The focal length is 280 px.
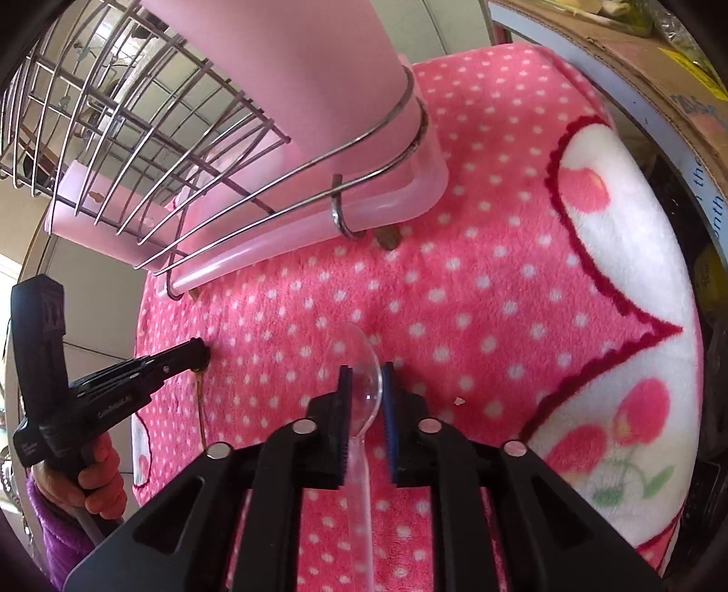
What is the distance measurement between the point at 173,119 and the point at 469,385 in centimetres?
109.7

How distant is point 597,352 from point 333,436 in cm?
10.7

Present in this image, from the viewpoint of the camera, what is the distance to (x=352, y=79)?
2.79 inches

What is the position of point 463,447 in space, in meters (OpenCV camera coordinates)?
(0.028, 0.041, 0.068)

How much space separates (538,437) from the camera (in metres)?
0.088

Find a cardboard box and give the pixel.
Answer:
(637, 68)

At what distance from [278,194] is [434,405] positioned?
0.425ft

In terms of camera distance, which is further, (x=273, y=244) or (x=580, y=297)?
(x=273, y=244)

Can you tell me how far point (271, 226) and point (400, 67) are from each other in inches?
4.00

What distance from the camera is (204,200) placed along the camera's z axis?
0.195 metres

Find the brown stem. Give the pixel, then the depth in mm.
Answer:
(200, 410), 183 mm

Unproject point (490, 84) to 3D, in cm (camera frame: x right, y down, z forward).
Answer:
(8.8, -15.2, 13.9)

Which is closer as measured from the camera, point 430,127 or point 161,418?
point 430,127

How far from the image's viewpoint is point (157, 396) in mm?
220

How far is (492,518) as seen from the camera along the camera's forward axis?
56 millimetres

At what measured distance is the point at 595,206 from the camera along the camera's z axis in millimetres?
99

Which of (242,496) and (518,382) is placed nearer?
(242,496)

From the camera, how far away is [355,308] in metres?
0.145

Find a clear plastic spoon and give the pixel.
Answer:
(360, 378)

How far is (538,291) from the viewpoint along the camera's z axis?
0.106 m
